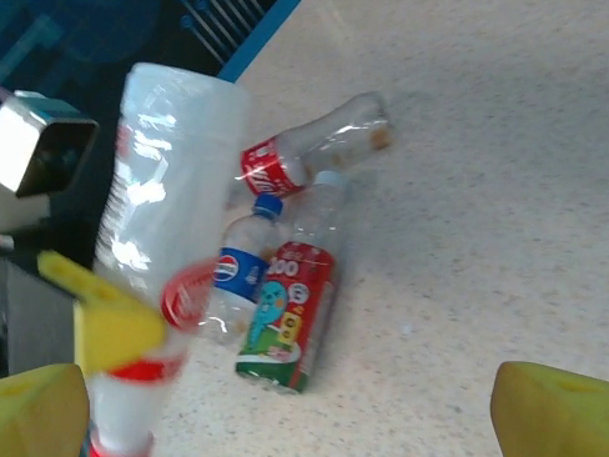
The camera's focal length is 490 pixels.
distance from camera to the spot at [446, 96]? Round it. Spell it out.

fifty centimetres

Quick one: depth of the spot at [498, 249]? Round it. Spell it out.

forty centimetres

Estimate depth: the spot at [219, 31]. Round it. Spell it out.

seventy-six centimetres

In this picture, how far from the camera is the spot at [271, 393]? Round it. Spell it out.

forty-four centimetres

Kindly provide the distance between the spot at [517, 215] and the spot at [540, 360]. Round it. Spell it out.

twelve centimetres

